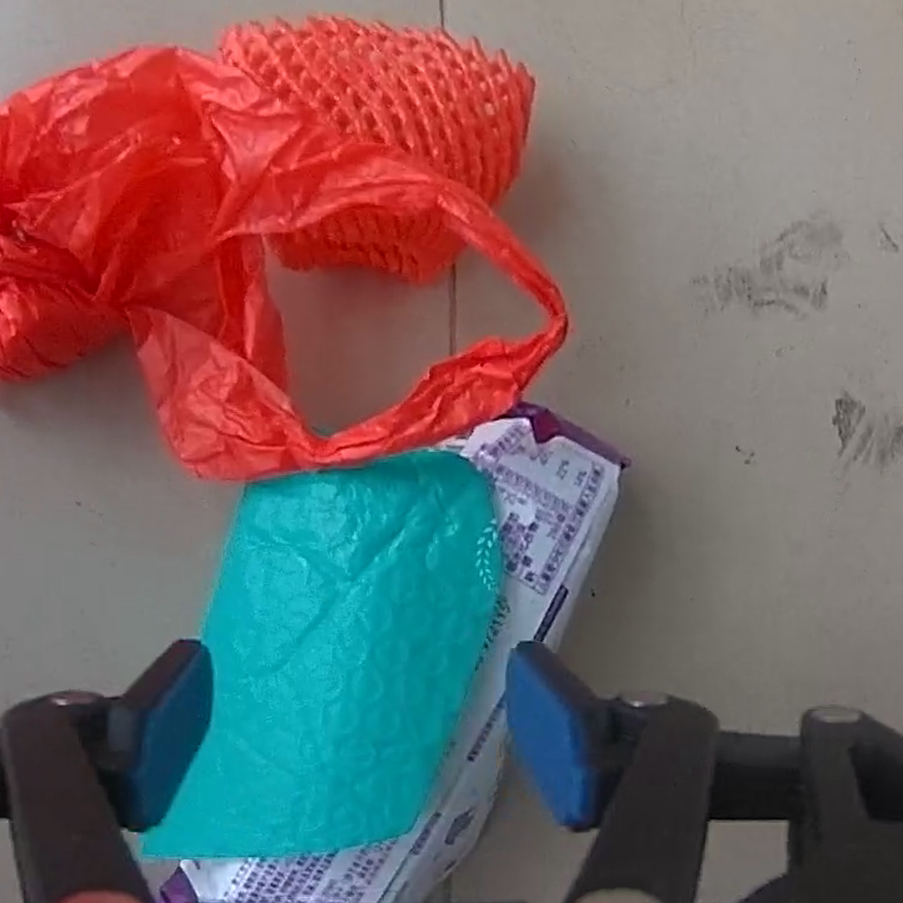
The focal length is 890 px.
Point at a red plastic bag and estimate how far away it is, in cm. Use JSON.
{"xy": [123, 192], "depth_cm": 20.4}
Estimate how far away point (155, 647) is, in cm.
24.1
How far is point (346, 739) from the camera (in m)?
0.209
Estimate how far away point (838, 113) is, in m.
0.326
